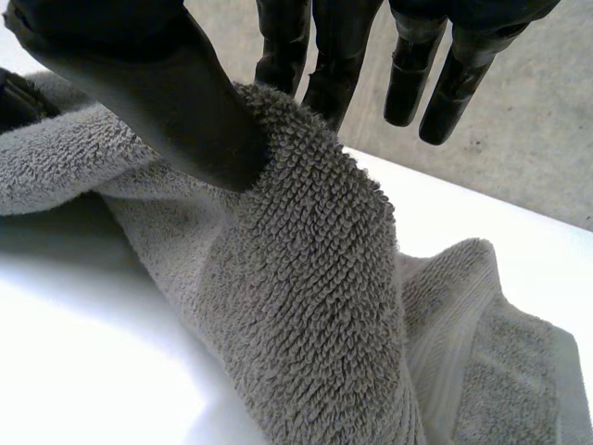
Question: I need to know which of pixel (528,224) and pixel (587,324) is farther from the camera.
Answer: Probably pixel (528,224).

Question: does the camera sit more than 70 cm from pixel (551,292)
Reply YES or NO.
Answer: NO

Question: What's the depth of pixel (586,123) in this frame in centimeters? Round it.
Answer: About 52 cm.

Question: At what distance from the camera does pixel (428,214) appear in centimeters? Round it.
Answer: Close to 50 cm.

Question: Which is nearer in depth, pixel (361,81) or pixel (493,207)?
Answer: Looks like pixel (493,207).

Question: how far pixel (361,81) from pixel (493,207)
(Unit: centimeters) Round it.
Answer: I get 32 cm.

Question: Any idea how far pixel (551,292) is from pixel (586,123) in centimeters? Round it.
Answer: My estimate is 28 cm.

